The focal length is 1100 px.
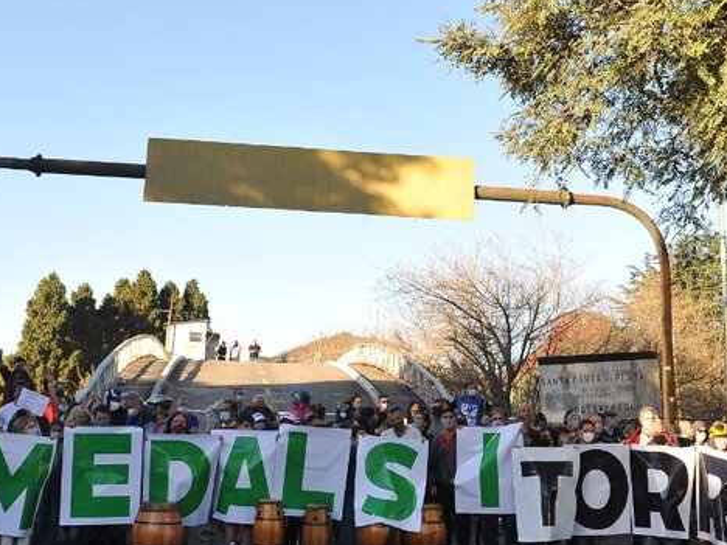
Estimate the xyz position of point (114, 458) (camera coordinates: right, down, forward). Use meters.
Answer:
(-2.82, 2.11, 12.80)

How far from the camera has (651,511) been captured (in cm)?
1286

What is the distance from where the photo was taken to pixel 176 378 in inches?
1826

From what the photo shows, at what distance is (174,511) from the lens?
1204cm

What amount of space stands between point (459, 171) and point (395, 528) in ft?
22.8

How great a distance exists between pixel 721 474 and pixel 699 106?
4.68m

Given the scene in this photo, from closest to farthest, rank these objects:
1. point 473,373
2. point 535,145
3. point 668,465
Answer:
point 668,465 < point 535,145 < point 473,373

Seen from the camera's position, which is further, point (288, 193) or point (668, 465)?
point (288, 193)

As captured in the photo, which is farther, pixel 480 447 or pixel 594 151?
pixel 594 151

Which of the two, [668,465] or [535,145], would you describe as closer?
[668,465]

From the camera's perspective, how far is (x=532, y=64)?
51.3ft

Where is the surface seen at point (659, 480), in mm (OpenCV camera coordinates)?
(3522, 2475, 12955)

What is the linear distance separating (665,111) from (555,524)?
19.2ft

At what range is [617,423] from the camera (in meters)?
18.5

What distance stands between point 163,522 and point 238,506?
1.30 m

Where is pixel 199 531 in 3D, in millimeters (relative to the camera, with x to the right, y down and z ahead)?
(-2177, 3467, 15041)

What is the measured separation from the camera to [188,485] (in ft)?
42.7

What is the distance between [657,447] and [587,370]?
24.8 ft

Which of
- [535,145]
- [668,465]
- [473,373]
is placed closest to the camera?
[668,465]

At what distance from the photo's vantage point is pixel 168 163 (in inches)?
667

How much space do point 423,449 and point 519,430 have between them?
1.24 m

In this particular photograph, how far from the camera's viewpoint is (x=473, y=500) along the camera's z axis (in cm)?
1304

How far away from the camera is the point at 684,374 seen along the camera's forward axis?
1821 inches
